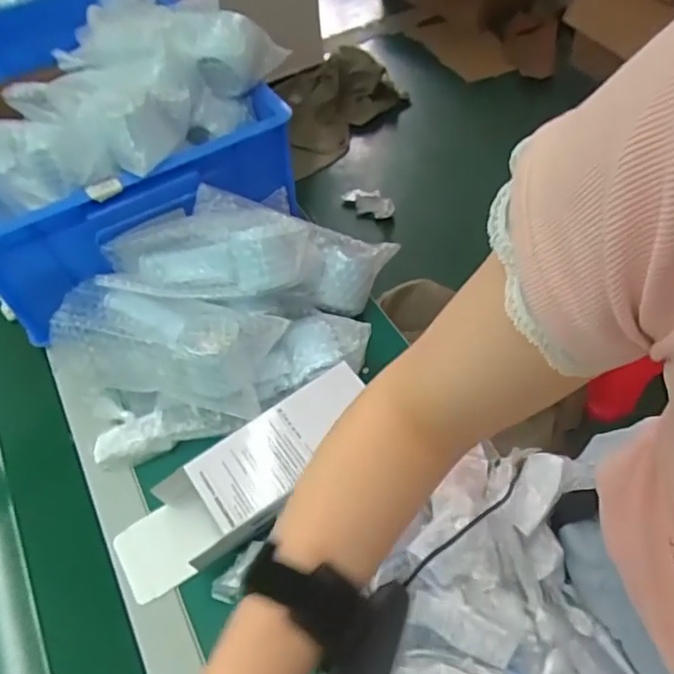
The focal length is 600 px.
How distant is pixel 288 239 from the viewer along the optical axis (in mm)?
532

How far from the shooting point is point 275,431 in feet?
1.607

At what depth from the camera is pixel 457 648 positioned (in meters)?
0.414

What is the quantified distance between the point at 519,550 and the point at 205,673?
0.257 metres

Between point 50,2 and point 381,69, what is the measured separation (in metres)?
1.605

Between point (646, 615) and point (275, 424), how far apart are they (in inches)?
11.23

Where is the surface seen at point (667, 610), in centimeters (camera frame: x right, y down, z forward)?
(17.6, 14.6, 32.0)

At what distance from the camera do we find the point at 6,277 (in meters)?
0.561

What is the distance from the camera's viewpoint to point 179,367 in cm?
51.7

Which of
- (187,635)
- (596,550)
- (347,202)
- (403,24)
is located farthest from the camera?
(403,24)

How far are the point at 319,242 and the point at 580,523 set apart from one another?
348mm

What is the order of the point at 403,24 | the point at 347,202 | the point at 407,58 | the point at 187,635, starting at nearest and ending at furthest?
the point at 187,635 < the point at 347,202 < the point at 407,58 < the point at 403,24

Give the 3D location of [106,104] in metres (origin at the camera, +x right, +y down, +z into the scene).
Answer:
(-0.227, -0.228, 0.590)

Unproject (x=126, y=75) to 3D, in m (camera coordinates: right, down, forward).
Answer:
(-0.205, -0.255, 0.587)

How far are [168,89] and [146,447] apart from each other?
1.078 feet

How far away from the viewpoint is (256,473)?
0.475 metres

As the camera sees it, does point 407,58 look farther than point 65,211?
Yes

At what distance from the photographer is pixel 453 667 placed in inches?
15.80

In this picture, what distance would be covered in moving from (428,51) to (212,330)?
213.8cm

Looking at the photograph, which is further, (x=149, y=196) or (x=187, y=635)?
(x=149, y=196)

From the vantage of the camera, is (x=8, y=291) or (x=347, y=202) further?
(x=347, y=202)

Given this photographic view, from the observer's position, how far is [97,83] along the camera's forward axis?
599 mm

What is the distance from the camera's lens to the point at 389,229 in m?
1.935
